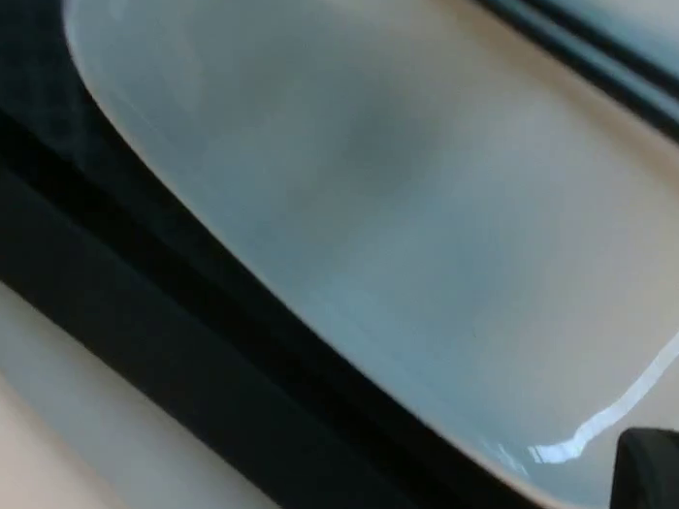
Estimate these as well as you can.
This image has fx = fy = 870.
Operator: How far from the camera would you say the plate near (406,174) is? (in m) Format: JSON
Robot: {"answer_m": 0.289}
